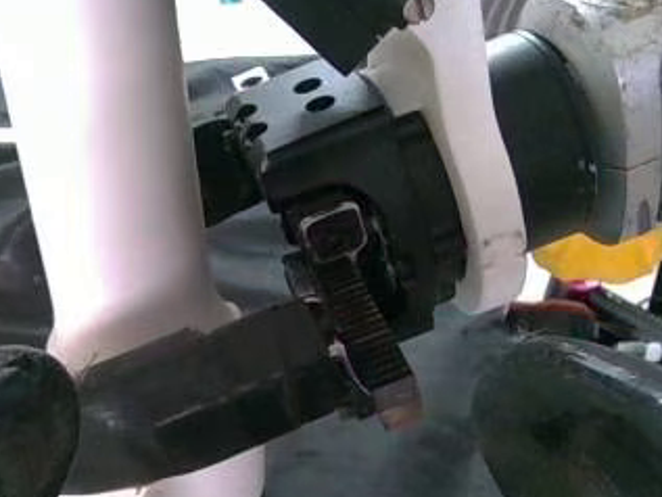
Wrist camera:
<question>Camera-to-point (604, 199) range?
(A) 26.8 centimetres
(B) 18.8 centimetres
(C) 38.2 centimetres</question>
<answer>(B)</answer>
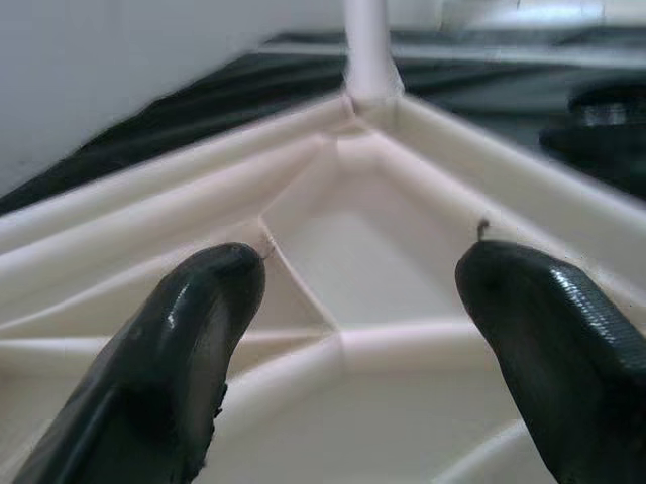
<question>Camera-to-point (496, 264) range?
(A) 5.6 centimetres
(B) 8.5 centimetres
(C) 12.9 centimetres
(D) 19.5 centimetres</question>
<answer>(B)</answer>
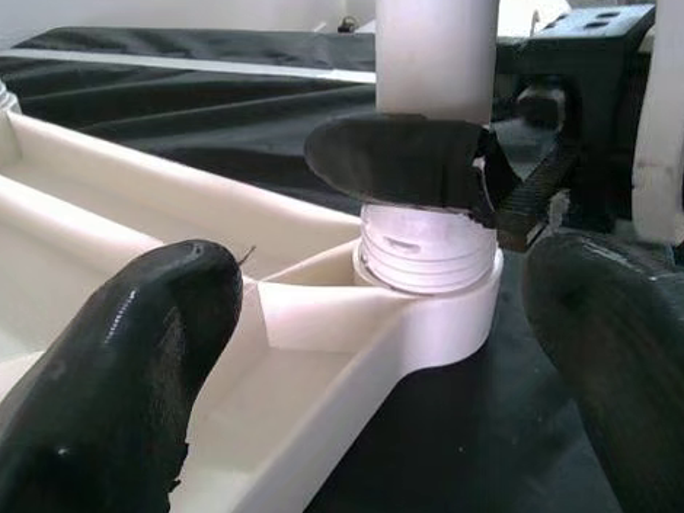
<question>Camera-to-point (665, 16) range?
(A) 3.6 centimetres
(B) 14.1 centimetres
(C) 7.2 centimetres
(D) 27.7 centimetres</question>
<answer>(B)</answer>
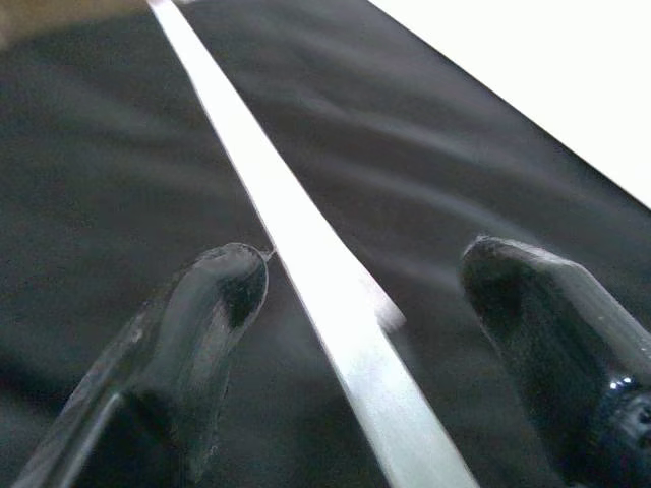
<question>Camera-to-point (235, 255) range?
(A) 17.1 centimetres
(B) 2.3 centimetres
(C) 8.7 centimetres
(D) 4.4 centimetres</question>
<answer>(C)</answer>
